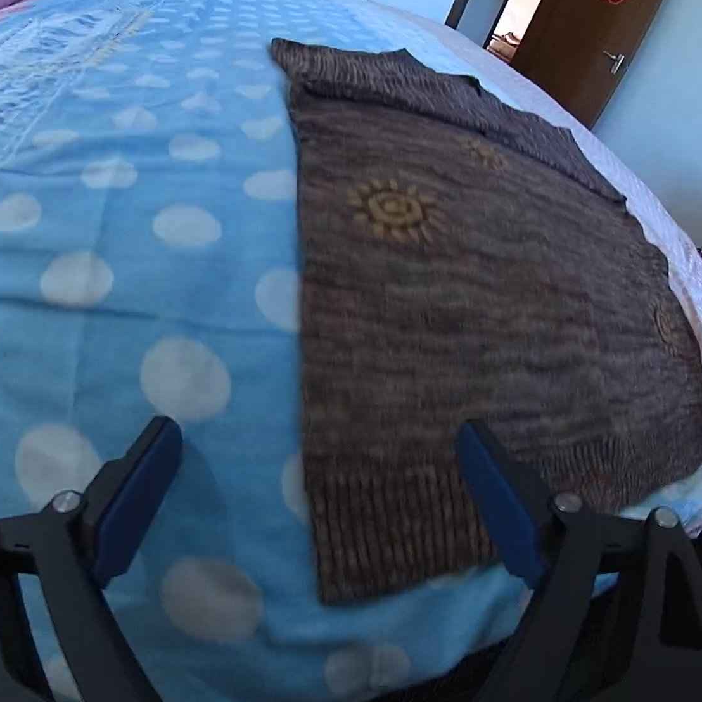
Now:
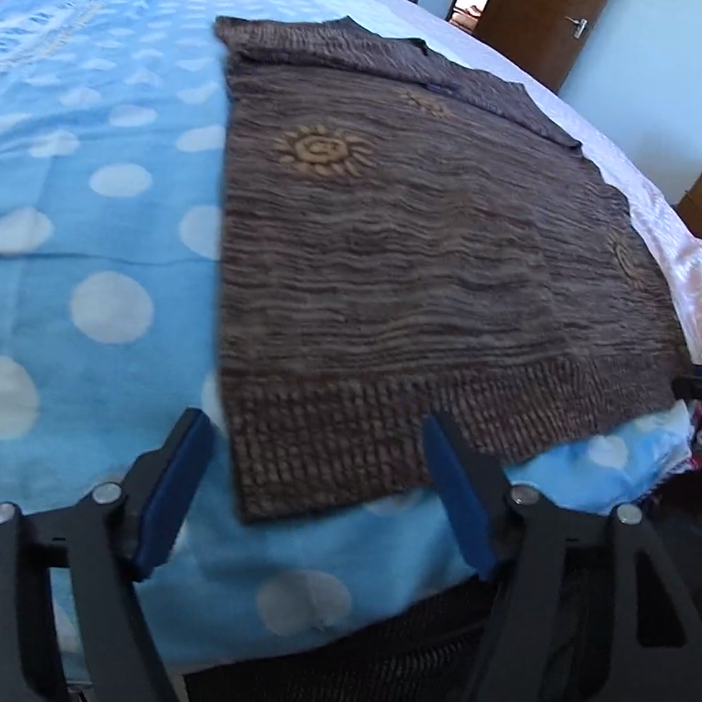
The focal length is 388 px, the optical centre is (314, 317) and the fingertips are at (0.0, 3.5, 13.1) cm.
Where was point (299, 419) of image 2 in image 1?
[378, 505]
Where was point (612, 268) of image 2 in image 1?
[651, 336]
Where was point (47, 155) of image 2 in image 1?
[103, 186]
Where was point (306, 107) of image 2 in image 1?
[375, 155]
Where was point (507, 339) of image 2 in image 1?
[561, 420]
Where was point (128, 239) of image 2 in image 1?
[200, 299]
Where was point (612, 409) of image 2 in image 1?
[642, 482]
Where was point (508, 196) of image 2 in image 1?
[566, 265]
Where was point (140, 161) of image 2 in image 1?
[206, 205]
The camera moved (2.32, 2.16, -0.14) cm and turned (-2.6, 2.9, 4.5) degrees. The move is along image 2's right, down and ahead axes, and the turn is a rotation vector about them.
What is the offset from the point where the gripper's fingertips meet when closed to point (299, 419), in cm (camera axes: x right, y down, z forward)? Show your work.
Same point in image 1: (378, 505)
Lens distortion: too large to triangulate
Depth ≈ 11.6 cm
Right of the camera = (x − centre x) × depth ÷ focal length = (299 − 314) × 11.6 ÷ 388 = -0.4 cm
Down from the camera = (y − centre y) × depth ÷ focal length = (419 − 317) × 11.6 ÷ 388 = 3.0 cm
From the fingertips = (right, down, depth) − fingertips = (-0.4, 3.0, 11.6) − (0.0, 3.5, 13.1) = (-0.4, -0.5, -1.5) cm
If I closed now, would that point be between the fingertips? yes
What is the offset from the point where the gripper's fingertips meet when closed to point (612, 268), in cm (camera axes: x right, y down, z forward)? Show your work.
Same point in image 1: (651, 336)
Lens distortion: too large to triangulate
Depth ≈ 22.8 cm
Right of the camera ≈ 22.5 cm
Down from the camera ≈ -3.7 cm
From the fingertips = (right, down, depth) − fingertips = (22.5, -3.7, 22.8) − (0.0, 3.5, 13.1) = (22.5, -7.2, 9.7) cm
If I closed now, would that point be between the fingertips? no
